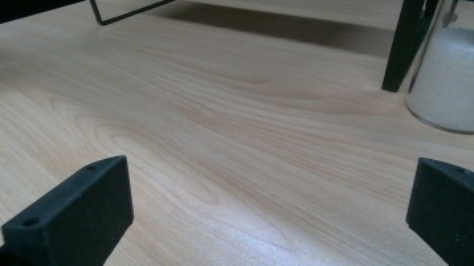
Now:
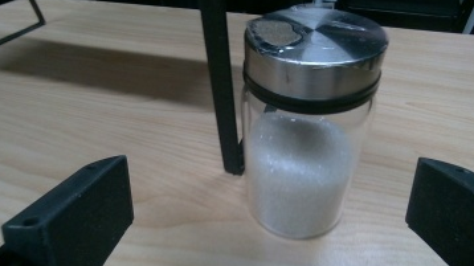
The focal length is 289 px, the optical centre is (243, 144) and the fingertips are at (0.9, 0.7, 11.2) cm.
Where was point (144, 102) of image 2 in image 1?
[296, 43]
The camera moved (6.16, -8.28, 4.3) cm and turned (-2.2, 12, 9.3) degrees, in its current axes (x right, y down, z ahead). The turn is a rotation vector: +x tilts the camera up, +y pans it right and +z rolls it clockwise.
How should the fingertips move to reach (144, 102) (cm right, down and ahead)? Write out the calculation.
Same point in image 1: (296, 43)
Lens distortion: small
Without the rotation = (296, 43) rotated by (2.2, -12, -9.3) degrees = (218, 29)
Shift in x = 218 - 144 = 74 px
Pixels from centre = 218 - 243 = -25 px
Depth = (focal length · move right - pixels from centre · move ahead) / shift = (289 · 6.16 - (-25) · 4.3) / 74 = (1780.24 - (-107.5)) / 74 = 1887.74 / 74 = 25.5 cm
Right of the camera = (x - centre x) · depth / focal length = (144 - 243) · 25.5 / 289 = -8.7 cm
Down from the camera = (y - centre y) · depth / focal length = (102 - 144) · 25.5 / 289 = -3.7 cm
Offset = (right, down, depth) - fingertips = (-8.7, -3.7, 25.5) - (0.9, 0.7, 11.2) = (-9.6, -4.4, 14.3) cm
Between the fingers? no
